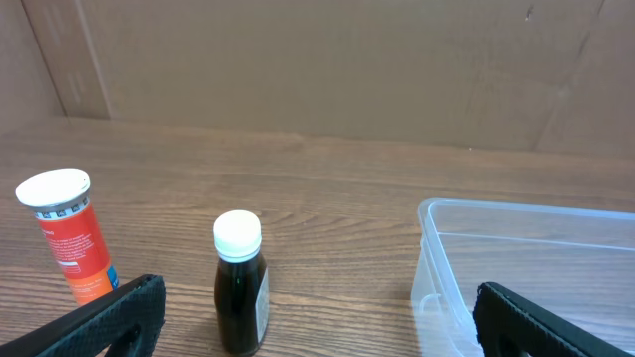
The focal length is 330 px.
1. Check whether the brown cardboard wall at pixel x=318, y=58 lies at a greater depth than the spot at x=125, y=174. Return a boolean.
true
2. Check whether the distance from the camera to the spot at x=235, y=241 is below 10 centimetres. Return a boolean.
false
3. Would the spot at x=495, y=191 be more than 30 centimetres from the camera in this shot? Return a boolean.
true
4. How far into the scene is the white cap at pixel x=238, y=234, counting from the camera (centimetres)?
about 20.1 centimetres
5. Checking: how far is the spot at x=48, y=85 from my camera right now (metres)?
about 0.608 metres
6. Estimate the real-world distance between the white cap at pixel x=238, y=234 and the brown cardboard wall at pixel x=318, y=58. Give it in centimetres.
about 41.7 centimetres
